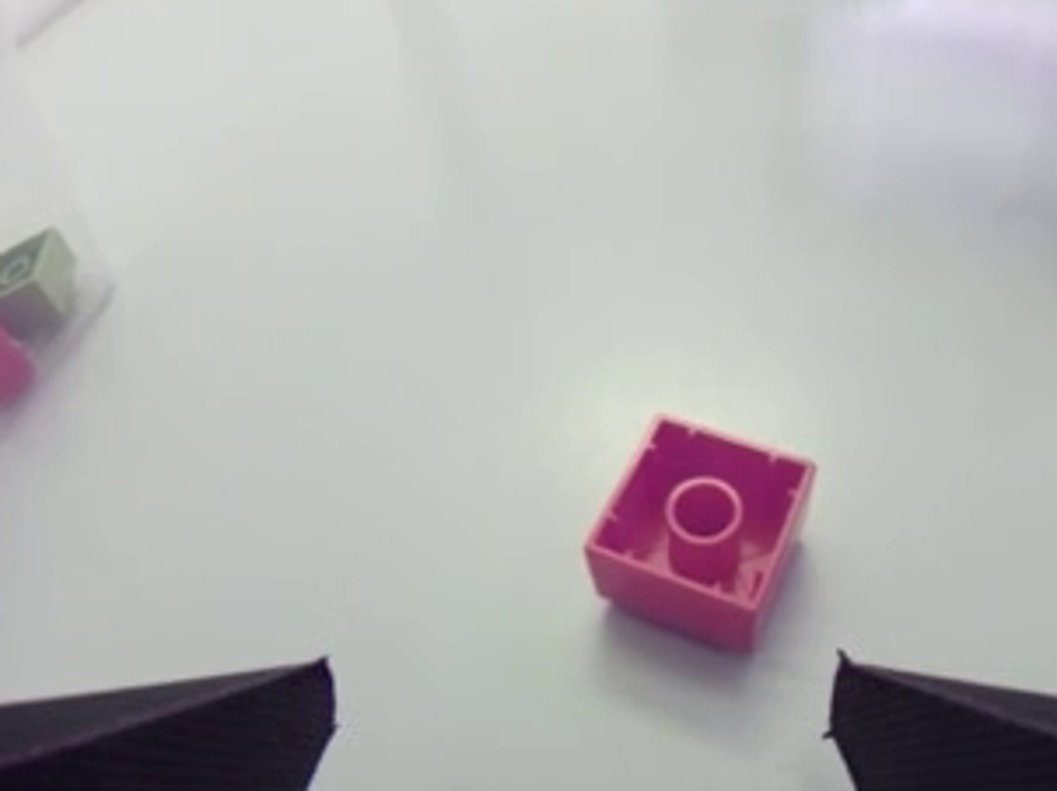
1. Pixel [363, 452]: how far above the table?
0.0 cm
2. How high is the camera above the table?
14.1 cm
